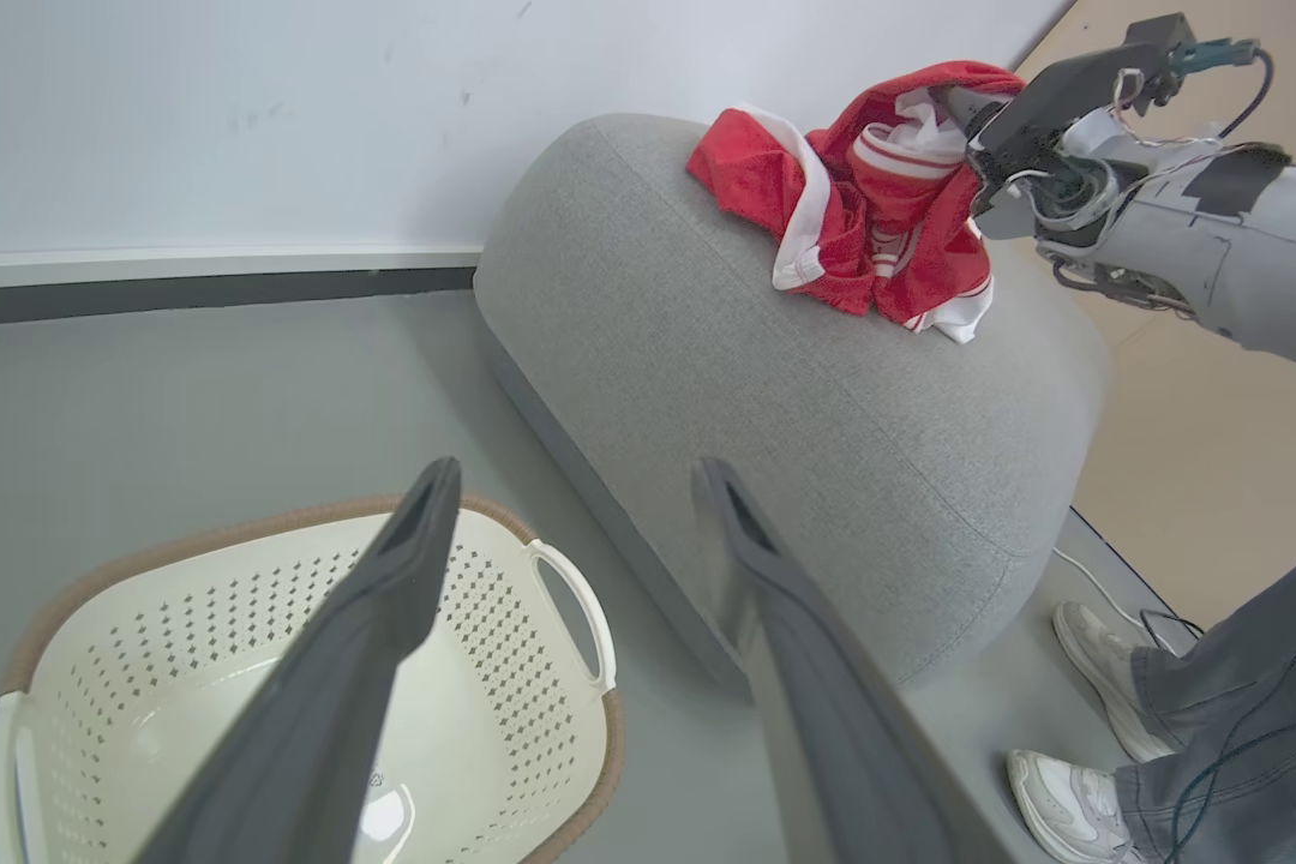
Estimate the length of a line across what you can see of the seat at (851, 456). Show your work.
Real size ~ 52.7 cm
Endpoints: (478, 304), (1056, 539)
Apparent size = sqrt((1056 - 478)**2 + (539 - 304)**2) = 624 px
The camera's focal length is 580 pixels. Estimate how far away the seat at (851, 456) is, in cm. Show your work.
Depth = focal length * real size / apparent size = 580 * 52.7 / 624 = 49.0 cm
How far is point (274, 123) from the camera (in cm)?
47.9
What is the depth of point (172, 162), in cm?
45.7
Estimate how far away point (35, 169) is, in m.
0.403
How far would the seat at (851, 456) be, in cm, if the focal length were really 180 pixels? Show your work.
Depth = focal length * real size / apparent size = 180 * 52.7 / 624 = 15.2 cm
